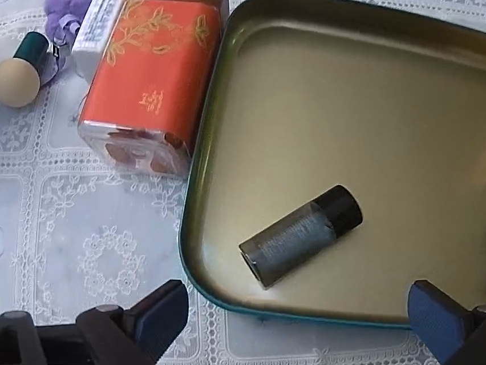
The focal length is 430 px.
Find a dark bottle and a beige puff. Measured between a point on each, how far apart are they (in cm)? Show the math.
Dark bottle: at (300, 237), depth ≈ 23.3 cm
Beige puff: at (16, 82), depth ≈ 24.4 cm
Offset across the image ≈ 22.3 cm
Depth offset = 24.4 − 23.3 = 1.1 cm
Straight-line distance = √(offset across the image² + depth offset²) = √(22.3² + 1.1²) = 22.3 cm
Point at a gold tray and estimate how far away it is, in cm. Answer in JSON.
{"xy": [348, 93], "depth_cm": 28.9}
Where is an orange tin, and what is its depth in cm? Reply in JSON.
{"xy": [155, 71], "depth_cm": 21.4}
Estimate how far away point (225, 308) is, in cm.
21.7
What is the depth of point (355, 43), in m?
0.300
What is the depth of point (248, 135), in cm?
27.3
